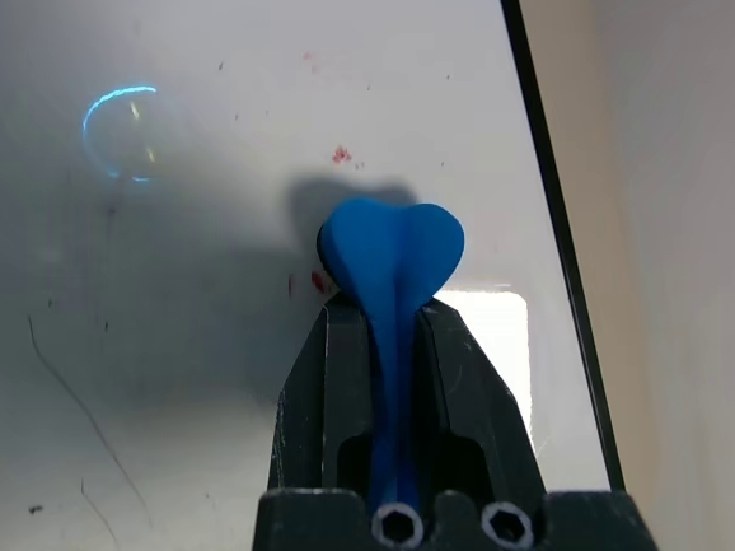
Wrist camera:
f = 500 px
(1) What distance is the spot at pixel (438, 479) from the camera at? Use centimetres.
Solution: 8.6 cm
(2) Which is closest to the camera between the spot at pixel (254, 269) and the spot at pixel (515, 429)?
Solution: The spot at pixel (515, 429)
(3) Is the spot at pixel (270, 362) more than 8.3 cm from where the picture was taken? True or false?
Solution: True
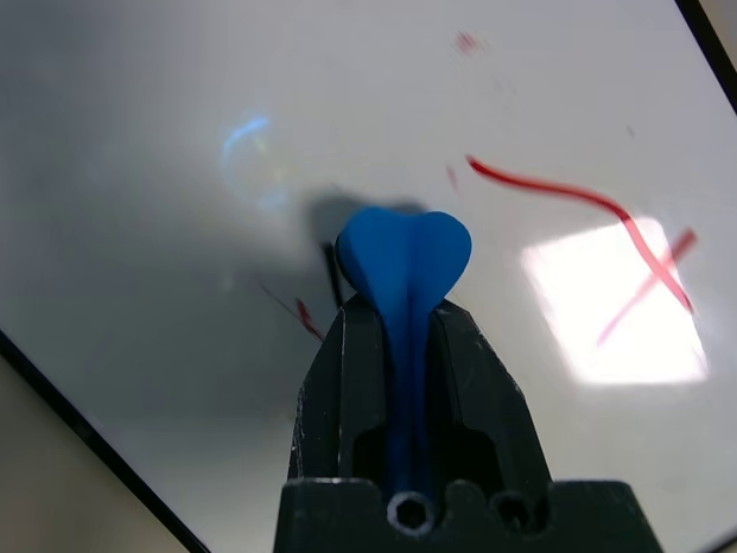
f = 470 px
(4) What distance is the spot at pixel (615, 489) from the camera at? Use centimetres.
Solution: 6.4 cm
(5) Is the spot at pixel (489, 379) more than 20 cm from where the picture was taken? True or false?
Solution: False
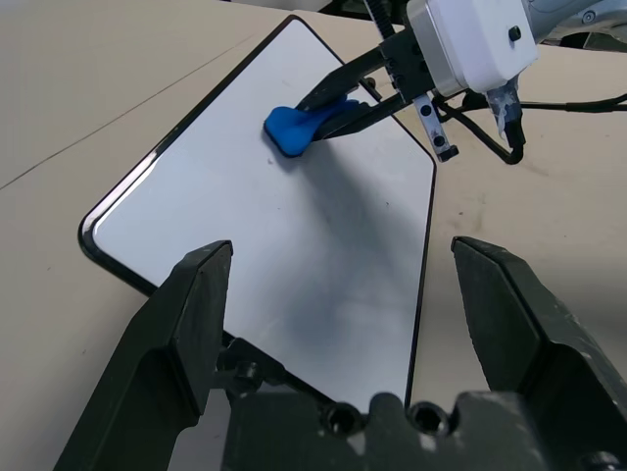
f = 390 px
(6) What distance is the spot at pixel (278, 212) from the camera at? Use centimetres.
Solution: 22.8 cm
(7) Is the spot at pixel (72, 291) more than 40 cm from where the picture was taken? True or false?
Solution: False
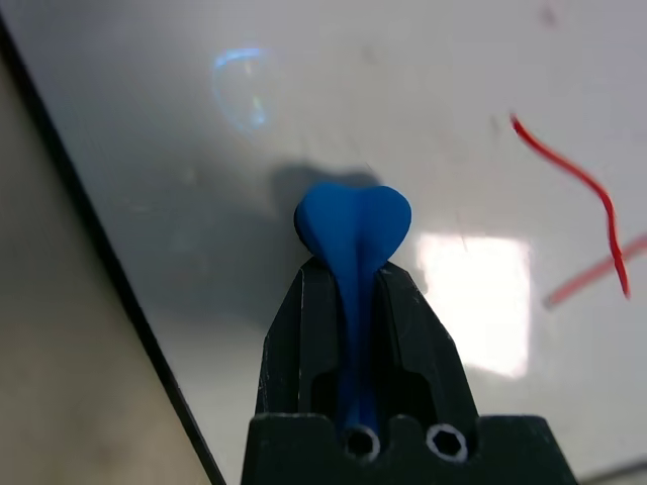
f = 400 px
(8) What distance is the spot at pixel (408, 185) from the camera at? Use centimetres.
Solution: 12.4 cm
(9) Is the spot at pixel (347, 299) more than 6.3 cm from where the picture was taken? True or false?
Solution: True
